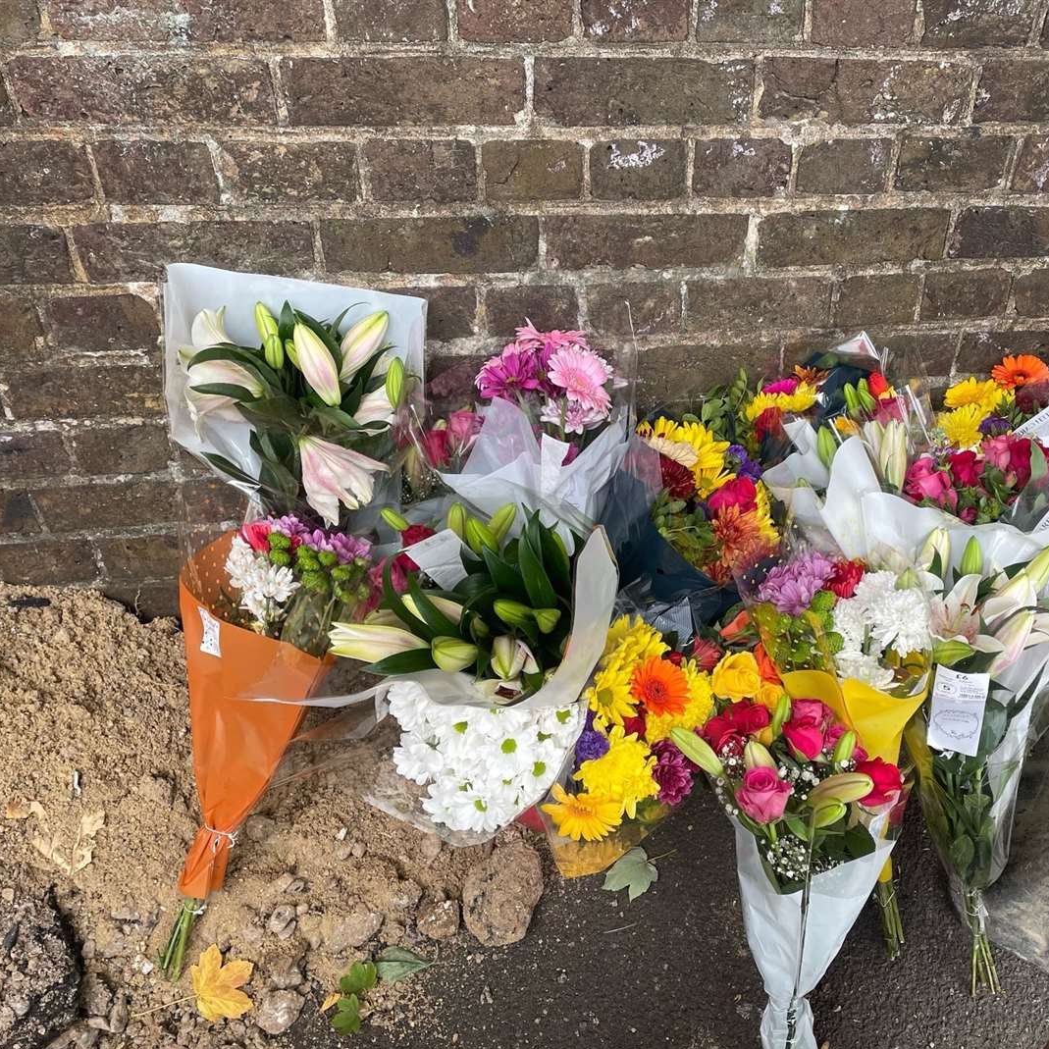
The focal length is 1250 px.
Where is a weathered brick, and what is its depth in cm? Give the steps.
Location: (141, 89)
Edge pixels: (12, 86), (272, 95)
Apparent size = √((272 − 12)² + (95 − 86)²) = 260 px
Physical size ≈ 23.2 cm
Depth = focal length × physical size / apparent size = 1250 × 23.2 / 260 = 111.5 cm
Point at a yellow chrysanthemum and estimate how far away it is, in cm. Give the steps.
Location: (621, 771)
Edge pixels: (605, 797), (641, 741)
Apparent size = √((641 − 605)² + (797 − 741)²) = 67 px
Physical size ≈ 5.6 cm
Depth = focal length × physical size / apparent size = 1250 × 5.6 / 67 = 104.5 cm
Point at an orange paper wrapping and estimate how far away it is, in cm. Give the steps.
Location: (234, 716)
Edge pixels: (217, 889), (234, 533)
Apparent size = √((234 − 217)² + (889 − 533)²) = 356 px
Physical size ≈ 32.4 cm
Depth = focal length × physical size / apparent size = 1250 × 32.4 / 356 = 113.8 cm
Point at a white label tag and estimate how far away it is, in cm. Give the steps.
Location: (957, 711)
Edge pixels: (953, 749), (962, 674)
Apparent size = √((962 − 953)² + (749 − 674)²) = 76 px
Physical size ≈ 6.2 cm
Depth = focal length × physical size / apparent size = 1250 × 6.2 / 76 = 102.0 cm
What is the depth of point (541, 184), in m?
1.231
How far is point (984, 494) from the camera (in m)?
1.171
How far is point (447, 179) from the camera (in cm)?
120.8
